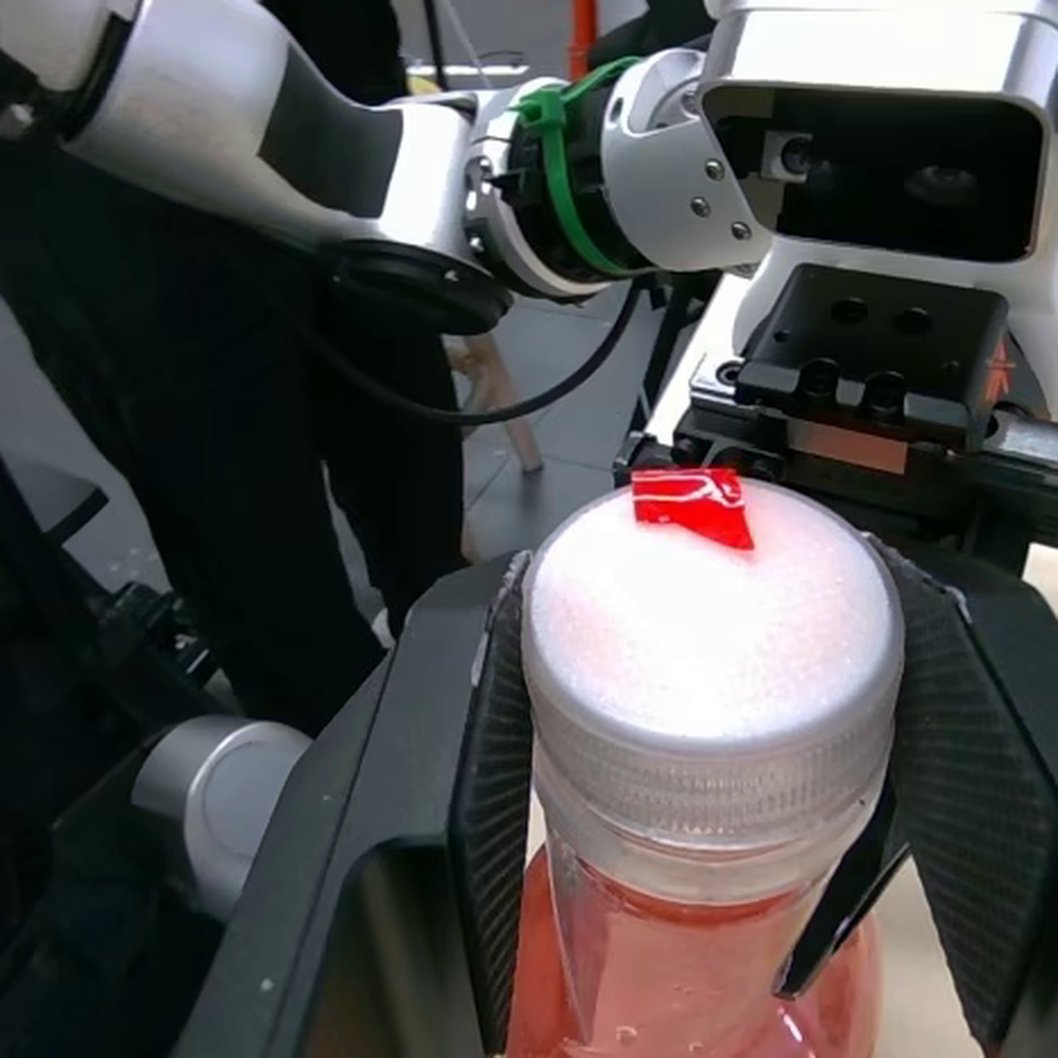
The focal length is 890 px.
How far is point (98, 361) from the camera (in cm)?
62.2
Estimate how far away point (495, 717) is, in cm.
7.2
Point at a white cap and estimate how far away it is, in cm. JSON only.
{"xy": [712, 683], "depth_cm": 7.9}
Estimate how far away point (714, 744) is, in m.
0.076
